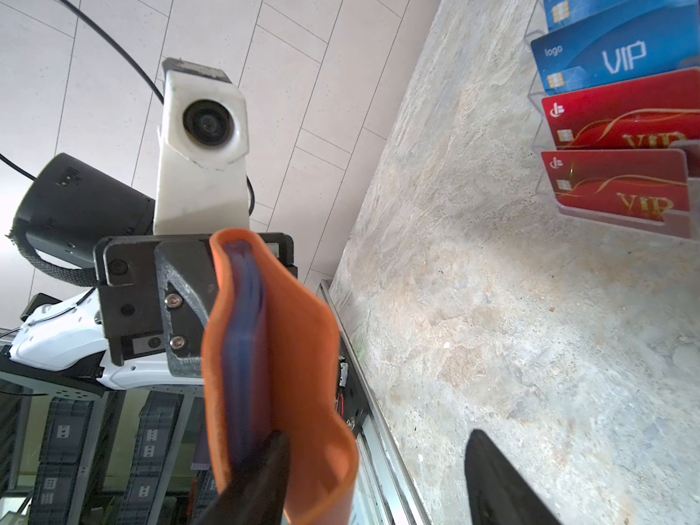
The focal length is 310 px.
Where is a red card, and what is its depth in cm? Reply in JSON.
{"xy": [641, 114], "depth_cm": 16.5}
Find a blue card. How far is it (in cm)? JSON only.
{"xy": [638, 39], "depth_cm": 15.5}
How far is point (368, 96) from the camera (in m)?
0.675
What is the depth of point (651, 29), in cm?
14.8
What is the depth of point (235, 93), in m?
0.147
